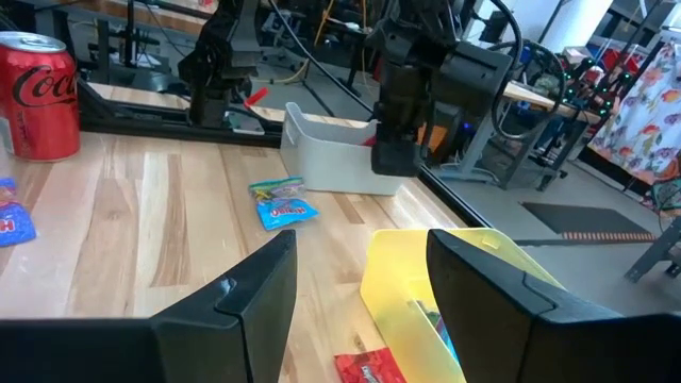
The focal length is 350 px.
How big is the sideways gap from the hand to the white bin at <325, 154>, and which way?
[A] left by 1.2 in
[B] right by 1.2 in

[A]

in my own camera frame should I move up or down so I'm pointing straight at the red packet at <369, 367>
[A] down
[B] up

[A]

